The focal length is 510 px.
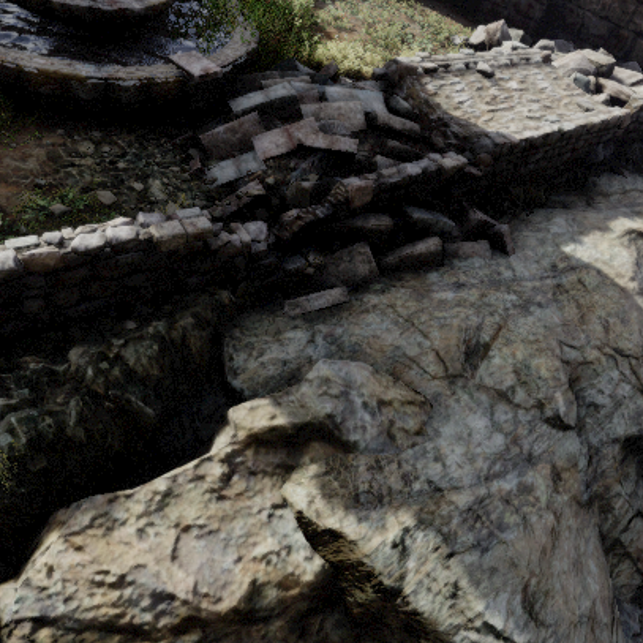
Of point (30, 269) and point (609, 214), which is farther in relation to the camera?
point (609, 214)

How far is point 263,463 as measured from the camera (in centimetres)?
363

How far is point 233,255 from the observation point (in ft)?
13.9

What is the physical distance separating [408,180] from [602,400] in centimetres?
307

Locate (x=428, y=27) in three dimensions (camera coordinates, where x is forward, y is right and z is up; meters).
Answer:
(10.29, 2.15, 5.72)

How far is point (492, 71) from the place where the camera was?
7.30m

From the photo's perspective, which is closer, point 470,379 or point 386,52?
point 470,379

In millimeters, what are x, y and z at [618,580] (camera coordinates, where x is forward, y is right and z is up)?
(4807, 3049, -2663)

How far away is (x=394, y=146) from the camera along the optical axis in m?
5.70

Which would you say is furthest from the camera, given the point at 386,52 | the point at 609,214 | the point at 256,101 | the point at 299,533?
the point at 386,52

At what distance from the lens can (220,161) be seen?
5566 mm

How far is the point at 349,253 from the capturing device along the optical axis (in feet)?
16.7

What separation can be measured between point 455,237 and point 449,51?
5716mm

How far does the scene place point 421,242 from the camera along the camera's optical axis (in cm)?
538

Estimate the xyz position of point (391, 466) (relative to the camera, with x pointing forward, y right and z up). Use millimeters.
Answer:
(3753, 539, -1120)

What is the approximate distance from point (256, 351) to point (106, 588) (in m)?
2.00

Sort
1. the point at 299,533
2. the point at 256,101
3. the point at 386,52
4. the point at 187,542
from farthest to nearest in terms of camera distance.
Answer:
the point at 386,52
the point at 256,101
the point at 299,533
the point at 187,542

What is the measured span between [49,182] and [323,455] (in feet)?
11.6

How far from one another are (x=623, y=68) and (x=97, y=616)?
11.1m

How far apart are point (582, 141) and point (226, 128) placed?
508 cm

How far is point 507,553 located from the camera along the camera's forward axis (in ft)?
11.6

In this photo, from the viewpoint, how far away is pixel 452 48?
31.4ft

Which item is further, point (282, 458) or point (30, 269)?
point (282, 458)
